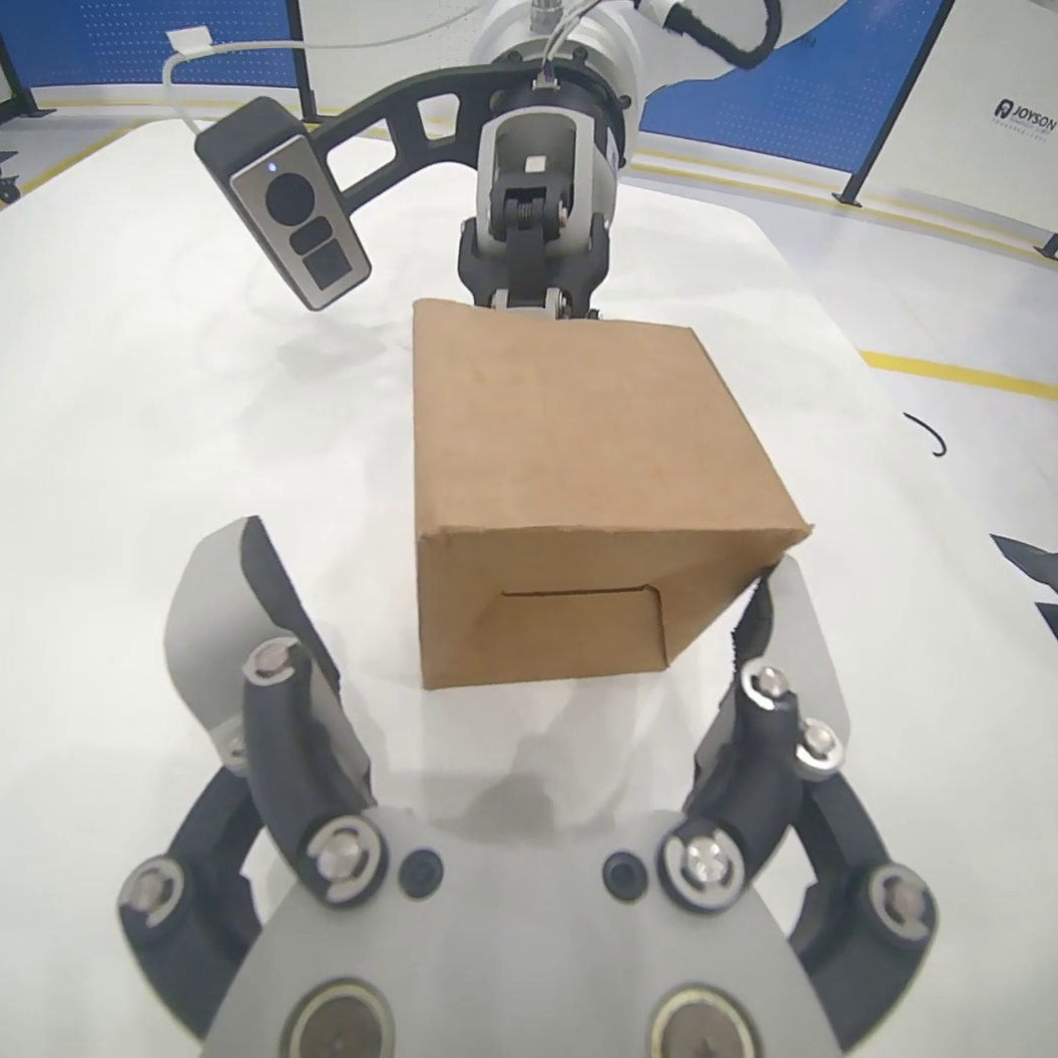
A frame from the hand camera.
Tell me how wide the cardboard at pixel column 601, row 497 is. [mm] Around 80 mm
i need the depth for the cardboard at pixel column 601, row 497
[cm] Around 10.1 cm
